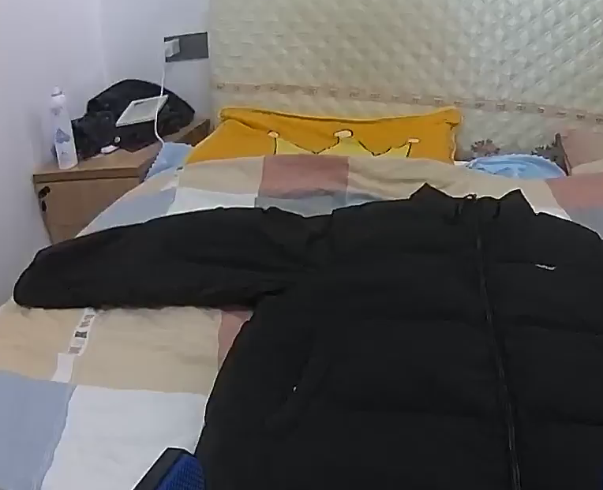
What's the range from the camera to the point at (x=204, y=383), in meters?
0.538m.

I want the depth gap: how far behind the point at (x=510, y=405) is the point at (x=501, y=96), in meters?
0.749m.

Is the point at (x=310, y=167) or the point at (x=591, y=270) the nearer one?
The point at (x=591, y=270).

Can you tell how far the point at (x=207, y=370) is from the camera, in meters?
0.557m.

